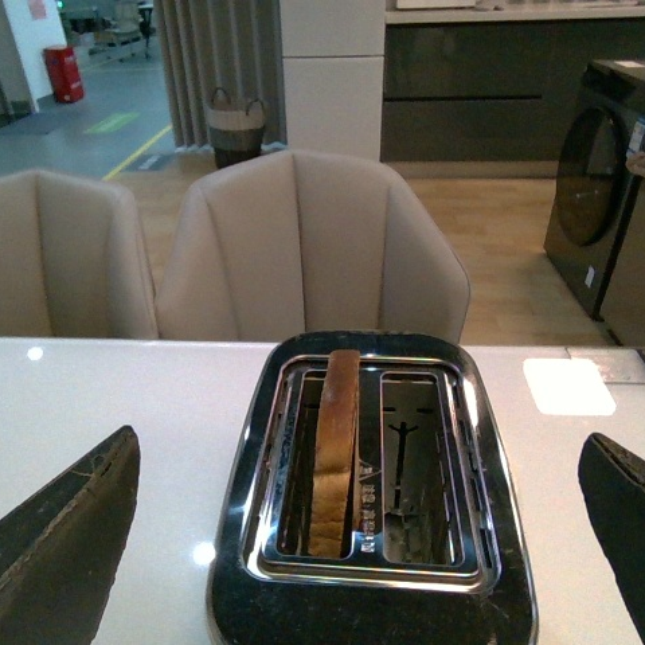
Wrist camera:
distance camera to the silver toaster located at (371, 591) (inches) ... 9
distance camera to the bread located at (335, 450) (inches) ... 11
